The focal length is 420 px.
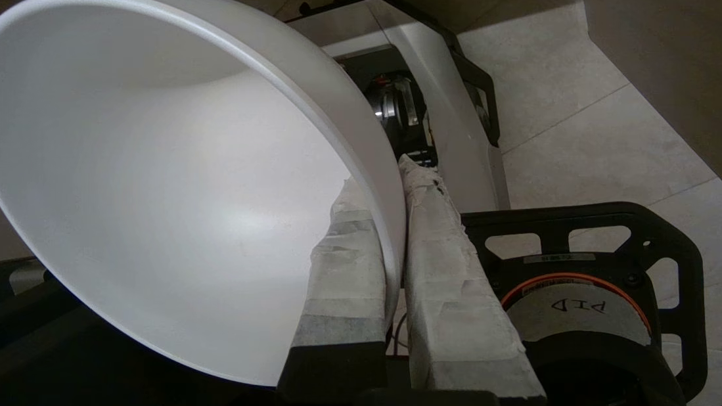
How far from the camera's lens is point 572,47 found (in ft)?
3.082

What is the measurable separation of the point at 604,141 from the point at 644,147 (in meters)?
0.109

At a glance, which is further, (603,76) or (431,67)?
(603,76)

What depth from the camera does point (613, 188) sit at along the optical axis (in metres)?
1.172

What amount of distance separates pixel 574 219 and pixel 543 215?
0.019m

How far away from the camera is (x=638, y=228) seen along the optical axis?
0.264m

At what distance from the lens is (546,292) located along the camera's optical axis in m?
0.246

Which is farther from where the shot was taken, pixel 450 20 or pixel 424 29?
pixel 450 20

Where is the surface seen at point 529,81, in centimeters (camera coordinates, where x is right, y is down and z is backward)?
(40.0, -28.9, -99.9)

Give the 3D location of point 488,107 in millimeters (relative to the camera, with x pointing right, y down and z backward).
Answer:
(261, -195, -864)

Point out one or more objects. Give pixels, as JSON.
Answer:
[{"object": "dish", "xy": [150, 180]}]

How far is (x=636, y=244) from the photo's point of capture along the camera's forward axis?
0.870 ft

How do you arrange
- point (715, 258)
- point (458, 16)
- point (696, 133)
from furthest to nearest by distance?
point (715, 258), point (458, 16), point (696, 133)

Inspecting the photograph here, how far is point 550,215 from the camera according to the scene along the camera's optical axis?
0.279 meters

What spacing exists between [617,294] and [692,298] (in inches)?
2.98

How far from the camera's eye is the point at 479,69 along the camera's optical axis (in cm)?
80.5

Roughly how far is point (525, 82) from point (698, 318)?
83.2 cm

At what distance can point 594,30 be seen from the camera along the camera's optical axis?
0.839 meters
